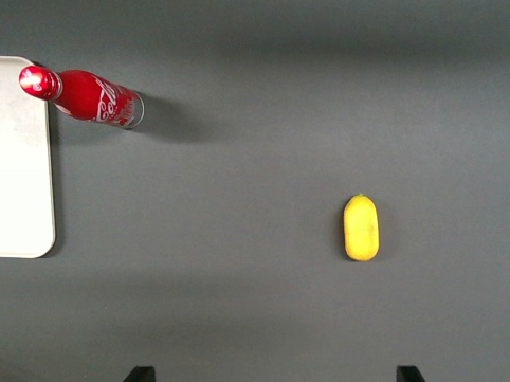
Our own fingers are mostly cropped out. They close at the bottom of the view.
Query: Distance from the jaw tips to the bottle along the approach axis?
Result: 278 millimetres
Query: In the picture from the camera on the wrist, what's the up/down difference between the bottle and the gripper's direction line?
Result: 160 millimetres up
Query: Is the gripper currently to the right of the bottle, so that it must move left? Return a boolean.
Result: true
